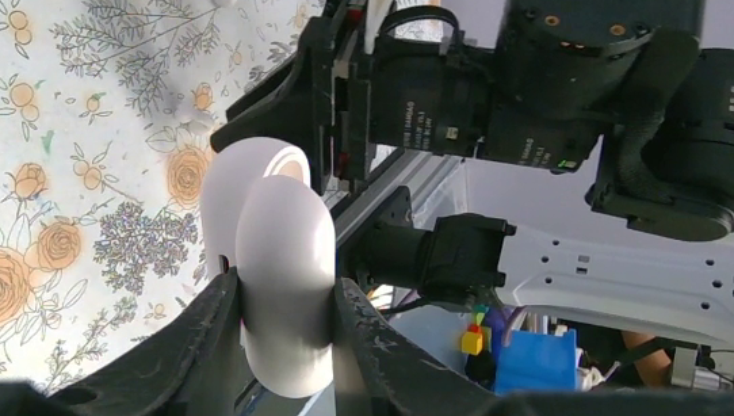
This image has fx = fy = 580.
the point at (535, 381) camera depth (centimetres) = 92.5
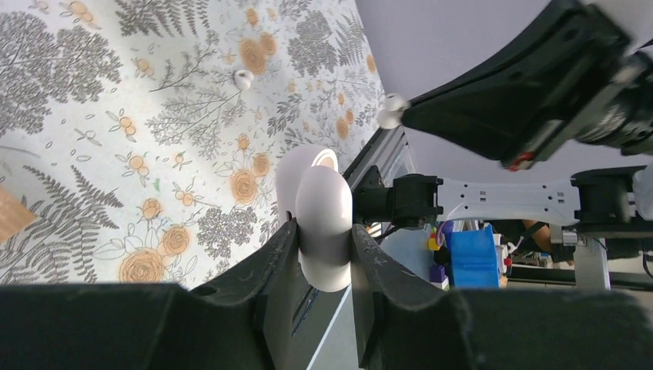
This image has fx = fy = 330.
the point at (373, 325) camera depth (centimetres) = 7.0
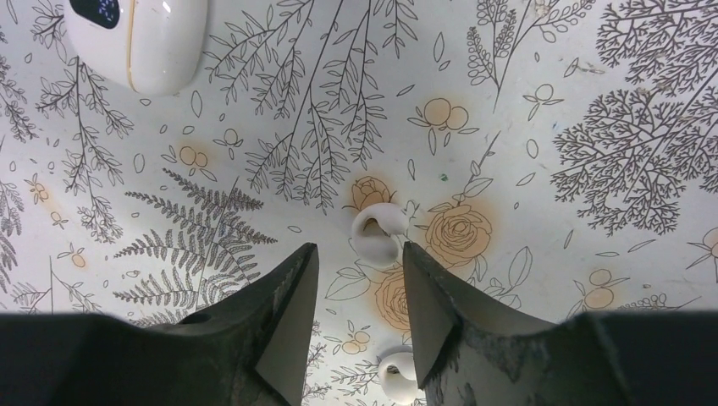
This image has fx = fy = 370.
the point at (328, 320) camera depth (centimetres) = 18.8
